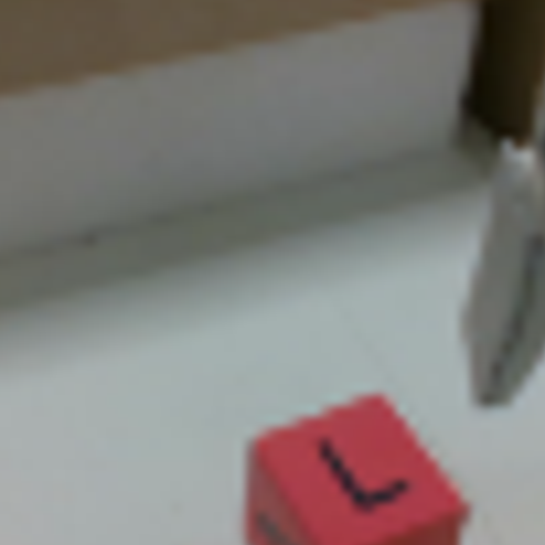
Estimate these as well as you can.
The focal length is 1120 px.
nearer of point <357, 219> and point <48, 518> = point <48, 518>
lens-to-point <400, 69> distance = 14 inches
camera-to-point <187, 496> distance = 11 inches
